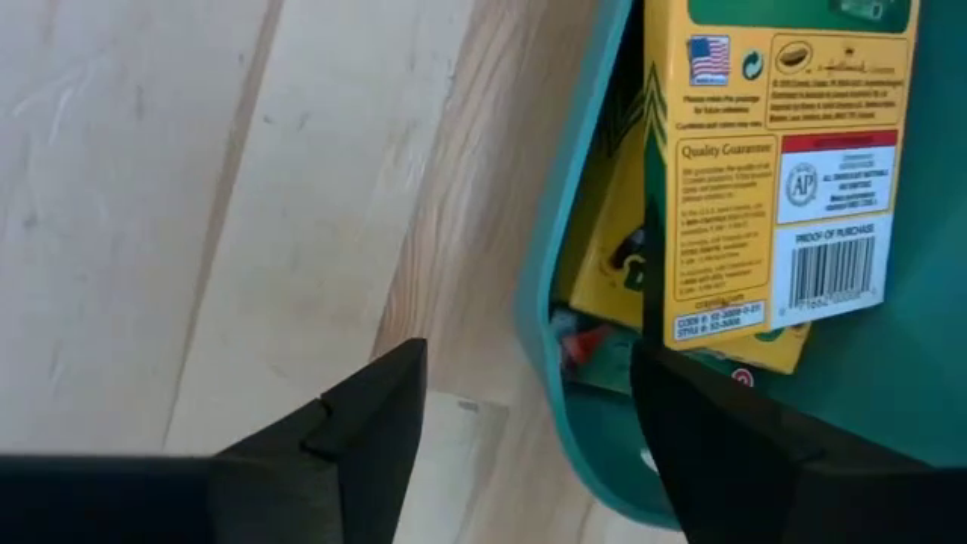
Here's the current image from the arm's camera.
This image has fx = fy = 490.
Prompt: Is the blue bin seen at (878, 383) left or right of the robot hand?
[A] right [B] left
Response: A

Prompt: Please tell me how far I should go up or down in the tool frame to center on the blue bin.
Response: Down 14 mm

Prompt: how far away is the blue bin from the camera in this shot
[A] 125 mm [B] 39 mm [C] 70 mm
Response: A

